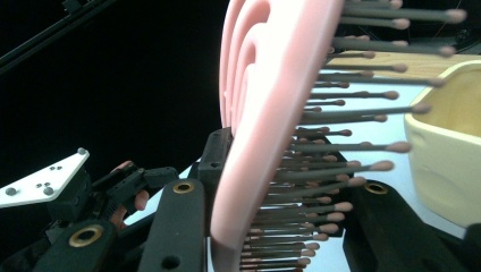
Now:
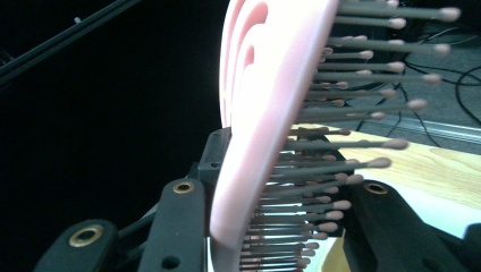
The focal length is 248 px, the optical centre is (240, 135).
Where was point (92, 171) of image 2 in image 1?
[153, 111]
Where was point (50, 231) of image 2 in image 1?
[117, 161]
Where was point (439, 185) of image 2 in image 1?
out of view
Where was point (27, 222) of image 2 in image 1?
[101, 149]
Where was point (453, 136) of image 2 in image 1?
out of view
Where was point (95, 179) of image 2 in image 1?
[156, 119]
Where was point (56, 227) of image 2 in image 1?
[122, 158]
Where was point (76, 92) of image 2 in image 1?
[144, 34]
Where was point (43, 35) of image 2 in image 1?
out of view
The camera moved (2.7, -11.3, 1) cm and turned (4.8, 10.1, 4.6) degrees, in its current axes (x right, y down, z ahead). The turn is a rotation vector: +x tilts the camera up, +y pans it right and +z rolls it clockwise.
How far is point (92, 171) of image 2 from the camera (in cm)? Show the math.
Match in image 1: (153, 111)
Lens distortion: small
Corrected for the turn = (153, 111) rotated by (-4.8, -10.1, -4.6) degrees = (100, 140)
Shift in y = 140 - 171 = -31 px
Pixels from centre = 140 - 135 = 5 px
Depth = (focal length · move down - pixels from centre · move ahead) / shift = (248 · (-11.3) - 5 · 1) / (-31) = (-2802.4 - 5) / (-31) = -2807.4 / (-31) = 90.6 cm
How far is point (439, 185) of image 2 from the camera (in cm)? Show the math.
Match in image 1: out of view, so can't triangulate
Depth by eye ≈ 31.0 cm
